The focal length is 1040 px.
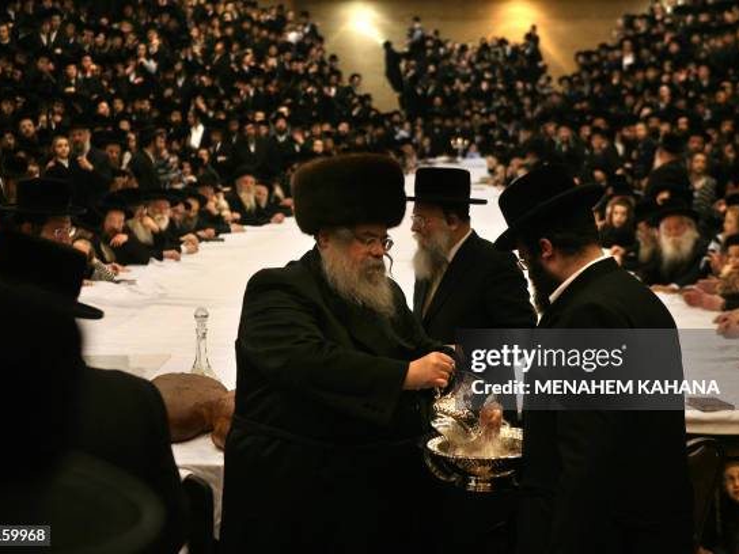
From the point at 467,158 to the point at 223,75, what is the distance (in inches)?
291

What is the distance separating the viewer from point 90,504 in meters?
1.31

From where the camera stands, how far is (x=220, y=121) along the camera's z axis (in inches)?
712

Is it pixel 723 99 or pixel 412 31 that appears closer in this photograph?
pixel 723 99

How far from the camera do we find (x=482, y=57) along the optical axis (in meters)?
29.5

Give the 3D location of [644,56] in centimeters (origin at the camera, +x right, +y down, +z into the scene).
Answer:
(662, -531, 2501)

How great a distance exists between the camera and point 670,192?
10.5 meters

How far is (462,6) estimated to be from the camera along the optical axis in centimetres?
3466

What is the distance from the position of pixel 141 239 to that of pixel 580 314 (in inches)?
351

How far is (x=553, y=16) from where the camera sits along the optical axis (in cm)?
3428

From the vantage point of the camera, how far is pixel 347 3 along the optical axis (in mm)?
34635

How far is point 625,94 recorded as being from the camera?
22.7 m

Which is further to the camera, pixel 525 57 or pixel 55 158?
pixel 525 57

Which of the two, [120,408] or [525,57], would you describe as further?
[525,57]

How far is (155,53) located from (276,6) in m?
13.2

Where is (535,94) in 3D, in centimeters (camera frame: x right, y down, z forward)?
(444, -487, 2774)

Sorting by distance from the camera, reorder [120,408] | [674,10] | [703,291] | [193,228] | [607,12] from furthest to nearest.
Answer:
[607,12] → [674,10] → [193,228] → [703,291] → [120,408]

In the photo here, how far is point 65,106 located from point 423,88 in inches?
606

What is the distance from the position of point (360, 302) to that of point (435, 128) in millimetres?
24125

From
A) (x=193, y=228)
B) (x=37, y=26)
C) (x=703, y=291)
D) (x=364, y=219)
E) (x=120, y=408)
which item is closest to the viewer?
(x=120, y=408)

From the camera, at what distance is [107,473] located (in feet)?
4.58

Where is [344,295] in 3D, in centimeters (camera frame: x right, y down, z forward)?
(-7, 5, 288)

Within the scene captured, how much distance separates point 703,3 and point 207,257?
18.7 m
